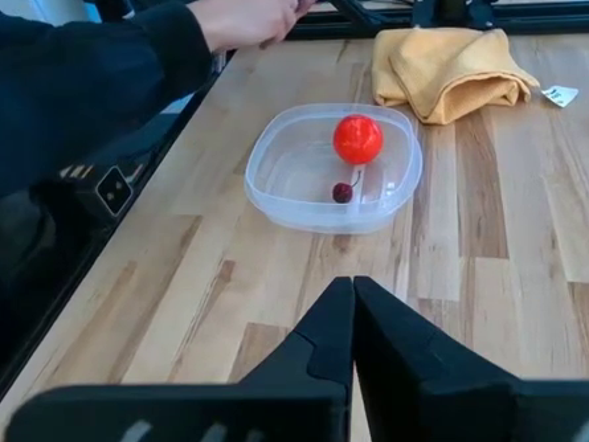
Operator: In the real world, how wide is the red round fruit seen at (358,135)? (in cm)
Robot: approximately 5.1 cm
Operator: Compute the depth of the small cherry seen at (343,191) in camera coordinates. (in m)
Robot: approximately 0.451 m
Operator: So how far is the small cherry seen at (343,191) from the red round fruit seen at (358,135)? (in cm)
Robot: approximately 6.2 cm
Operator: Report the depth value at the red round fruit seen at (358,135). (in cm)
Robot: approximately 45.6 cm
